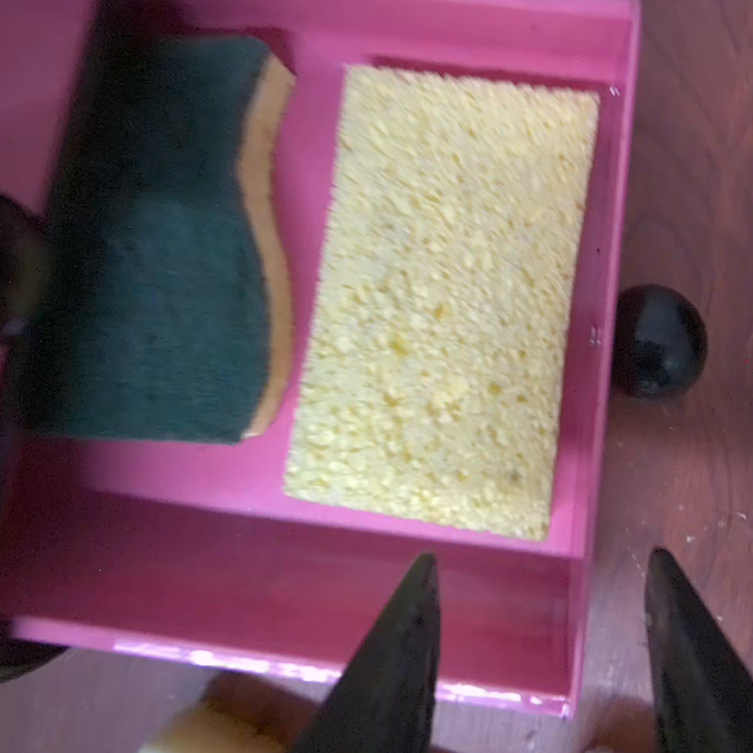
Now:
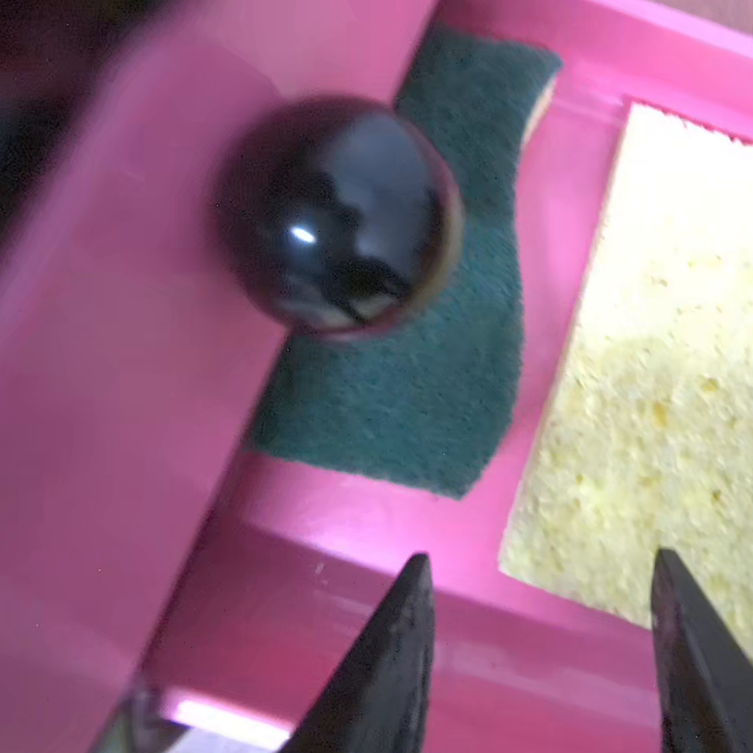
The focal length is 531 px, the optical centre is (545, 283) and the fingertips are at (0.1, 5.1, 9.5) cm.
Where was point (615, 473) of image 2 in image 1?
[366, 400]
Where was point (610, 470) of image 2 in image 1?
[362, 398]
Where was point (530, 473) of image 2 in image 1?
[298, 413]
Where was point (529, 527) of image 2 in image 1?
[301, 455]
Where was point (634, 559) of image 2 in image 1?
[394, 466]
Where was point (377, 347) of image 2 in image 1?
[143, 335]
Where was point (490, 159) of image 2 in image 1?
[207, 153]
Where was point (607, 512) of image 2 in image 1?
[364, 433]
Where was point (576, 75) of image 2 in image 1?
[306, 47]
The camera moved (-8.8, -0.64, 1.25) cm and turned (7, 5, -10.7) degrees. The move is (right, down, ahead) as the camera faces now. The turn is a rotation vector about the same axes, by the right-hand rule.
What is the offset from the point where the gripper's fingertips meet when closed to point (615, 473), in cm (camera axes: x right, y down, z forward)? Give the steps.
Match in image 1: (366, 400)
Lens distortion: small
With the camera's turn undone = (366, 400) rotated by (-7, -5, 10.7) degrees = (280, 433)
Shift in x = 280 − 615 = -335 px
Pixels from centre = 280 − 545 = -265 px
Depth = (focal length × move right − pixels from centre × move ahead) / shift = (531 × (-8.8) − (-265) × 1.25) / (-335) = (-4672.8 − (-331.25)) / (-335) = -4341.55 / (-335) = 13.0 cm
Right of the camera ≈ 1.7 cm
Down from the camera ≈ 4.4 cm
From the fingertips = (right, down, depth) − fingertips = (1.7, 4.4, 13.0) − (0.1, 5.1, 9.5) = (1.6, -0.7, 3.5) cm
Between the fingers? no
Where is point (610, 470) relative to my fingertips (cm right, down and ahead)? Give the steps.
Match in image 1: (362, 398)
Lens distortion: small
With the camera's turn undone = (362, 398) rotated by (-7, -5, 10.7) degrees = (276, 430)
Shift in x = 276 − 610 = -334 px
Pixels from centre = 276 − 545 = -269 px
Depth = (focal length × move right − pixels from centre × move ahead) / shift = (531 × (-8.8) − (-269) × 1.25) / (-334) = (-4672.8 − (-336.25)) / (-334) = -4336.55 / (-334) = 13.0 cm
Right of the camera ≈ 1.6 cm
Down from the camera ≈ 4.3 cm
From the fingertips = (right, down, depth) − fingertips = (1.6, 4.3, 13.0) − (0.1, 5.1, 9.5) = (1.5, -0.8, 3.5) cm
Between the fingers? no
